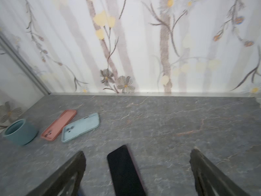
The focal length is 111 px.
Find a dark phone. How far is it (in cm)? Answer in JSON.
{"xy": [123, 169], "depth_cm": 31.2}
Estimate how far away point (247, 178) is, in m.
0.256
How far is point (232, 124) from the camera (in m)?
0.355
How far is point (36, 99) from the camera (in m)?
0.731
